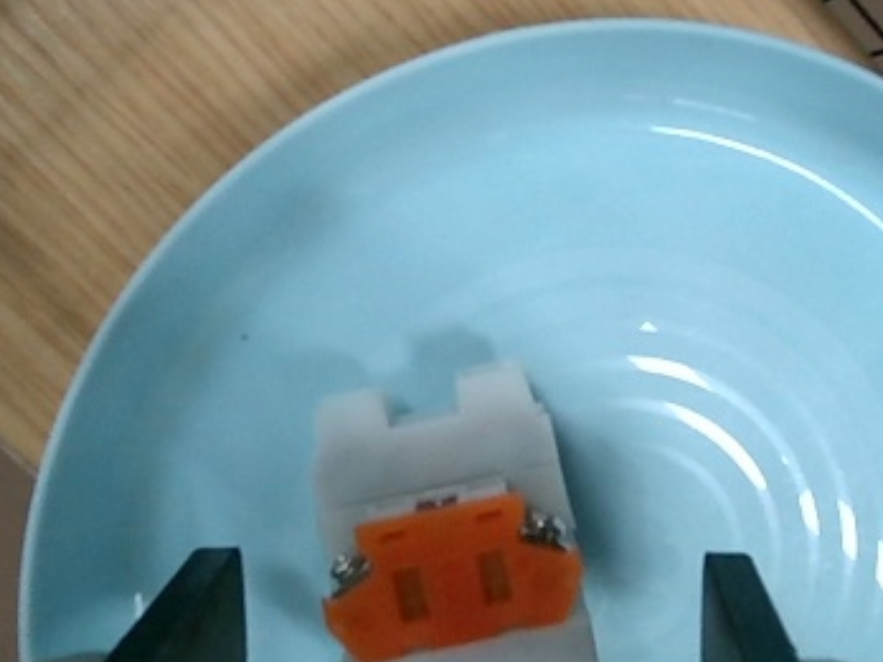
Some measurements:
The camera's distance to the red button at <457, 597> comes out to 134 millimeters.
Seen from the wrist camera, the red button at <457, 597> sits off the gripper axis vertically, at 18 millimeters up.
